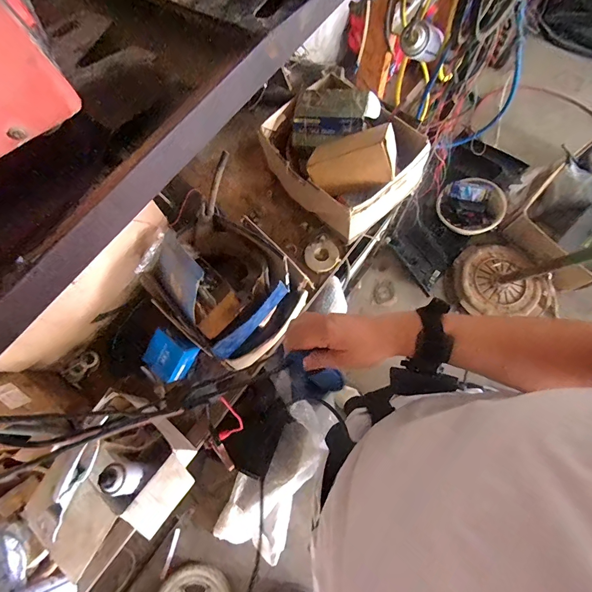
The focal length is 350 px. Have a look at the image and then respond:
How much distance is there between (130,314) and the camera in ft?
2.822

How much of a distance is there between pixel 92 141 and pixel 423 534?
366mm

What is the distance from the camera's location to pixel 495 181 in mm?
1484

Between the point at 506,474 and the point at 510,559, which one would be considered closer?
the point at 510,559

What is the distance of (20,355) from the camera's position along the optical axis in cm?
65.6

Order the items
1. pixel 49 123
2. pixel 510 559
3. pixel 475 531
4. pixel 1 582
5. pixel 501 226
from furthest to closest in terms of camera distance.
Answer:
pixel 501 226 → pixel 1 582 → pixel 49 123 → pixel 475 531 → pixel 510 559

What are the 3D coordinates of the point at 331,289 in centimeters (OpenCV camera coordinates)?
(11.6, -2.1, 114.6)

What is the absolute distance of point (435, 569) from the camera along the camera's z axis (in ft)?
0.659

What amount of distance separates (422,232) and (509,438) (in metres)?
1.308

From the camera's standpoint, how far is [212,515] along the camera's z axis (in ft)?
3.110

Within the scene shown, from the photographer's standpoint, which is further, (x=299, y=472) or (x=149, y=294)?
(x=299, y=472)

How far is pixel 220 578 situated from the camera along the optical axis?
1.162 m

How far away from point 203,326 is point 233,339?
0.060 metres

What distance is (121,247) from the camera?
2.318ft

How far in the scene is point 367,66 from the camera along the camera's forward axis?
117.0 centimetres

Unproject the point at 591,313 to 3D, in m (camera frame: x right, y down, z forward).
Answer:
(1.074, 0.063, 1.289)

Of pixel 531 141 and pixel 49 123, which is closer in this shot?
pixel 49 123

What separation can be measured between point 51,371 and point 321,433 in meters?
0.690

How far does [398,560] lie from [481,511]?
0.065m

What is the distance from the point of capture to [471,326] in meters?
0.374

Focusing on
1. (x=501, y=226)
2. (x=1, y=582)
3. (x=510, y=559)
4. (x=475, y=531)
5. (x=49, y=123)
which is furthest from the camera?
(x=501, y=226)

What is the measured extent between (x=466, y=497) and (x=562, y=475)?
0.055 meters

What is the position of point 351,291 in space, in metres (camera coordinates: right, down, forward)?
(0.223, -0.019, 1.436)
